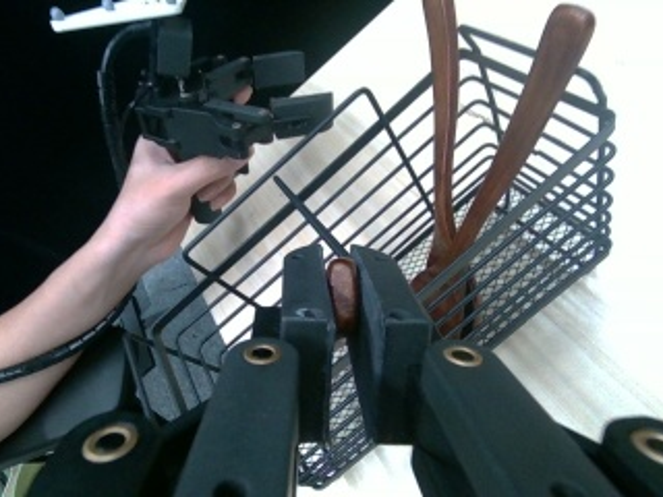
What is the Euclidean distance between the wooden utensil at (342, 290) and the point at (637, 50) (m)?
Around 0.324 metres.
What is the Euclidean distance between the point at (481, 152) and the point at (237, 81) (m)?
Around 0.187 metres.
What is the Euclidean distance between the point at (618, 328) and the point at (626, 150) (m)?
Around 0.113 metres.
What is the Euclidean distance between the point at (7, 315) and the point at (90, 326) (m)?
Around 0.067 metres.
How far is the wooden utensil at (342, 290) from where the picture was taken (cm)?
The wooden utensil at (342, 290) sits about 10.1 centimetres away.
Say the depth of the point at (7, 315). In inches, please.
Depth: 13.2 inches.
